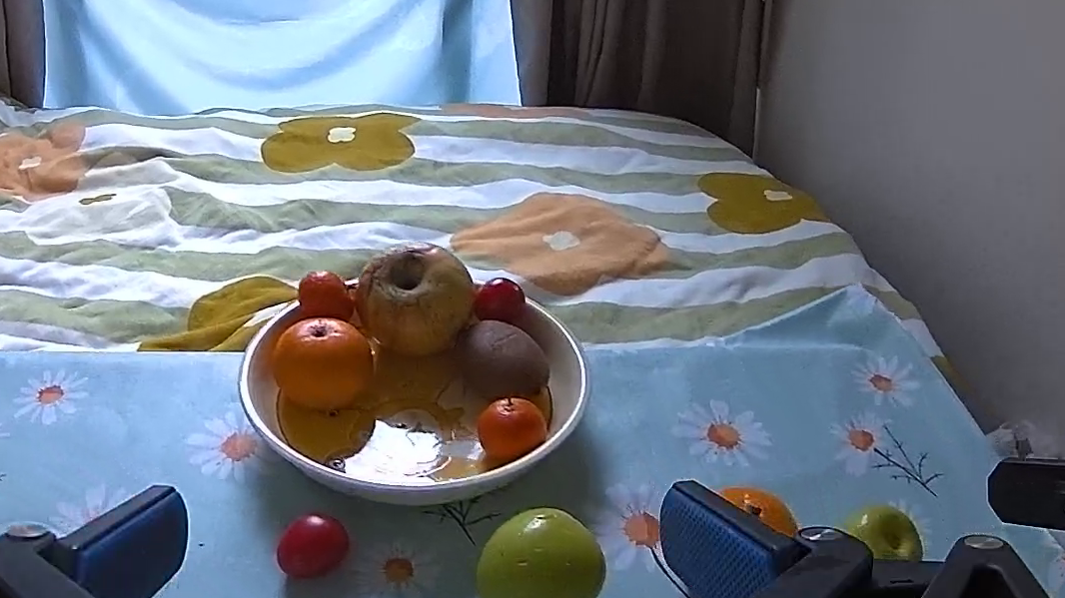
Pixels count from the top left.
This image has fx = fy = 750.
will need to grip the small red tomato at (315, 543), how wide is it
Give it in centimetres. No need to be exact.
3

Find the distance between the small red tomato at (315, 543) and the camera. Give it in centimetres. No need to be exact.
33

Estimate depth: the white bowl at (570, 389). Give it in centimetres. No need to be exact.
42

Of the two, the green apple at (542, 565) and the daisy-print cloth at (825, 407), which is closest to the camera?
green apple

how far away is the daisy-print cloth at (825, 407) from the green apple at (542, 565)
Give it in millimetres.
260

